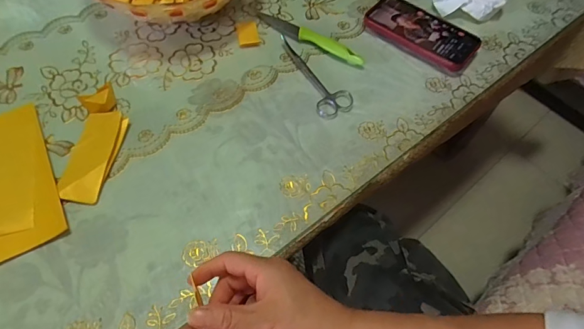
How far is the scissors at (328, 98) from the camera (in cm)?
55.8
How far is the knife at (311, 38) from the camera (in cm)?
58.9
